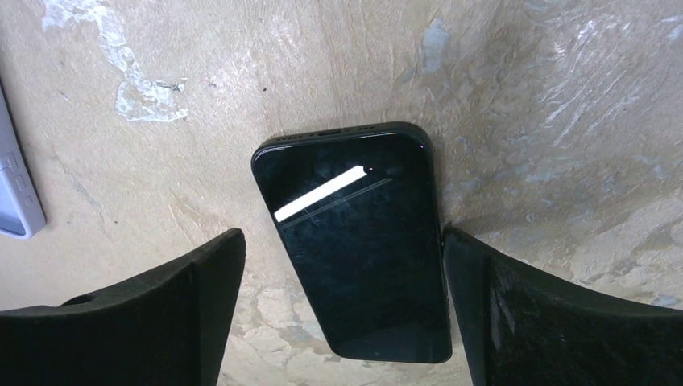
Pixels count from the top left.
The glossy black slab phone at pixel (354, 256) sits 0.16 m from the camera.
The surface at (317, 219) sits 0.15 m from the camera.
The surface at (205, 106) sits 0.14 m from the camera.
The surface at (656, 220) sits 0.13 m from the camera.
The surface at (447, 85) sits 0.11 m from the camera.
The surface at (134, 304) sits 0.07 m from the camera.
